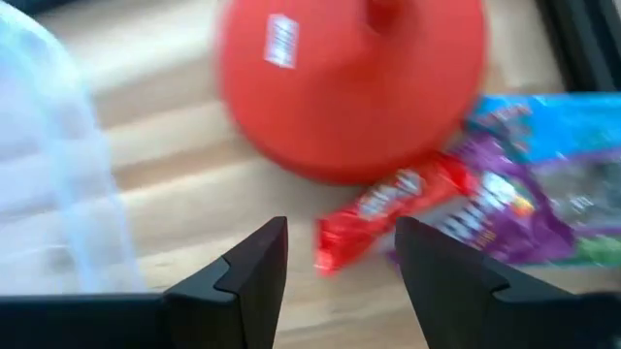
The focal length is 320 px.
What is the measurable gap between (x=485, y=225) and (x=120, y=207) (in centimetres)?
22.1

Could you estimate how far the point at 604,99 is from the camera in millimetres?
158

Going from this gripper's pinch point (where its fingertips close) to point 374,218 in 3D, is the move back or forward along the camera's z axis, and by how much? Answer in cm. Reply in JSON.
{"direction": "forward", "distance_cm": 4.3}

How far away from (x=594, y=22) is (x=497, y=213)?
122mm

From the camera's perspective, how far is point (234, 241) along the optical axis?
197mm

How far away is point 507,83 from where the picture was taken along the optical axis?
179 mm

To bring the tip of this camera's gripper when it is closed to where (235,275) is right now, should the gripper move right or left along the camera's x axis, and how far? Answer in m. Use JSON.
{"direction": "left", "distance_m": 0.027}

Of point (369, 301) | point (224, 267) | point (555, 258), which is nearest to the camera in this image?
point (224, 267)

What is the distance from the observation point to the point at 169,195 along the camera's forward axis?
0.207 meters

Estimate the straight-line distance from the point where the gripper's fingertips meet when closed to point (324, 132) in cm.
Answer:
7.5

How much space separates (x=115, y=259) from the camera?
208mm

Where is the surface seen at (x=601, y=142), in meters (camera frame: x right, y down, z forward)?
(0.141, -0.016, 0.155)

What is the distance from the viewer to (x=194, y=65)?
213mm

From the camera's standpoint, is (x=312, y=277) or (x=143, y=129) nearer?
(x=312, y=277)

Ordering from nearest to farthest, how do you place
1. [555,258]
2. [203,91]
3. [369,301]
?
[555,258] → [369,301] → [203,91]

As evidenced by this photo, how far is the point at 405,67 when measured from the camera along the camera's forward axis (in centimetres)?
16.5

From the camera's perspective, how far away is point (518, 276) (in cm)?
6.5

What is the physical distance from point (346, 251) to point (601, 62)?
16.7 centimetres

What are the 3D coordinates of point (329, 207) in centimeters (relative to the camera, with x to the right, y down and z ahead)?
(0.8, 2.0, 18.9)

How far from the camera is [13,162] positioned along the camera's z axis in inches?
8.98

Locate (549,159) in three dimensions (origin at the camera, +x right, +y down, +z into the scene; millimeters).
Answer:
(117, -8, 157)

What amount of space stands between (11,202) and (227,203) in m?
0.166

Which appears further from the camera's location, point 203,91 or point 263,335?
point 203,91

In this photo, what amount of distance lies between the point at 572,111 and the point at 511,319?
15.5 centimetres

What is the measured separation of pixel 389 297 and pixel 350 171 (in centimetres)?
7.6

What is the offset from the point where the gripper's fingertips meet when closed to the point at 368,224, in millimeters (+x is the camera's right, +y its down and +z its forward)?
(14, 5, 43)

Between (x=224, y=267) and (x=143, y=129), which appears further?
(x=143, y=129)
